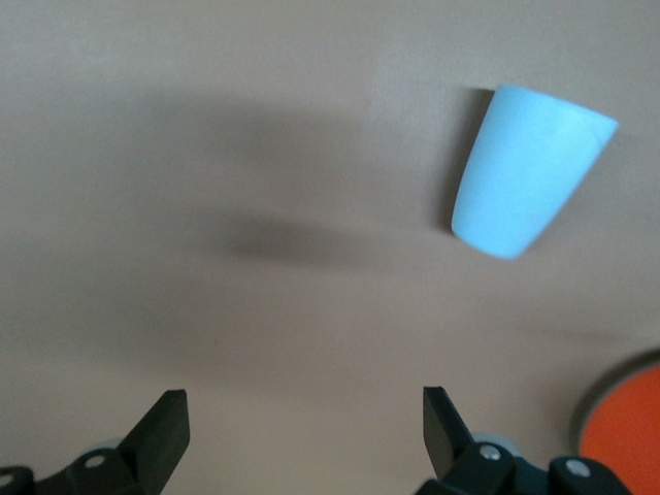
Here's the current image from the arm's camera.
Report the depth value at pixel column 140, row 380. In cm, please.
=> 40.4
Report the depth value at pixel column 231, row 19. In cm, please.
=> 29.2
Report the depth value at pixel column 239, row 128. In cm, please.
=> 31.6
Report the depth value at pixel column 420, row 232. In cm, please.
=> 33.1
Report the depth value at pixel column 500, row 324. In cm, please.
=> 35.1
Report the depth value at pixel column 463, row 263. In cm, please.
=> 33.6
